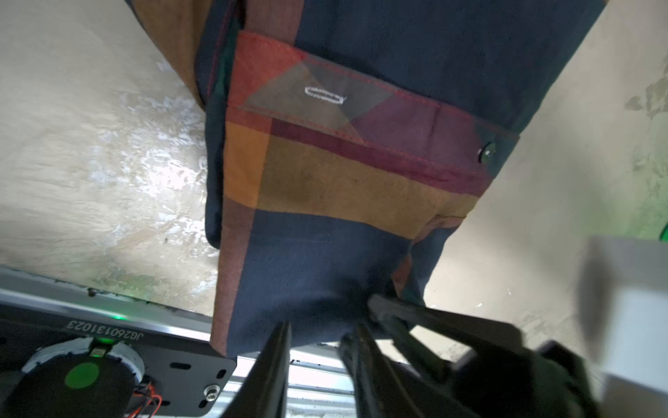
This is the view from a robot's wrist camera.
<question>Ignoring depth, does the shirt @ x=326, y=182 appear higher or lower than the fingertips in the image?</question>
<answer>Higher</answer>
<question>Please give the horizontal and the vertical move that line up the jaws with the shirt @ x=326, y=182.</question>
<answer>Right by 0.4 centimetres / up by 3.9 centimetres</answer>
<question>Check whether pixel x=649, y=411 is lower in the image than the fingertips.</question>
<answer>Yes</answer>
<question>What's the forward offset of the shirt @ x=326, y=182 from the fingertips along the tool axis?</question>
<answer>~5.9 centimetres</answer>
